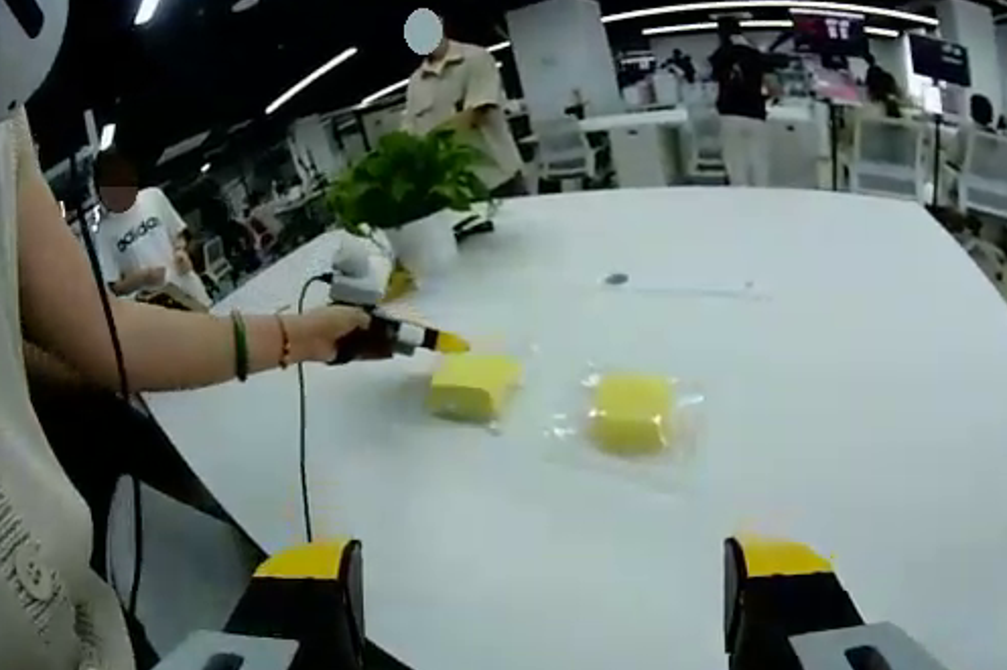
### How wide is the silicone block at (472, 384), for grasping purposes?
9.3 cm

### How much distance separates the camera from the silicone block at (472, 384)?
46.2 cm

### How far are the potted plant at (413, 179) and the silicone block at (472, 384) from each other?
53.2 cm

